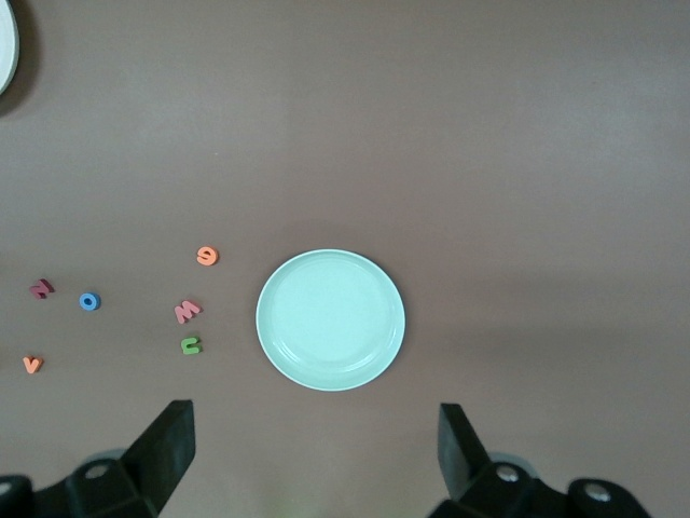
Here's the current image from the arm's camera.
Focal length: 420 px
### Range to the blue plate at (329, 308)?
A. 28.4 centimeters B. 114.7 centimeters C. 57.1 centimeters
C. 57.1 centimeters

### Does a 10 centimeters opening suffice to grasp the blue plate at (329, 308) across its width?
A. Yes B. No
B. No

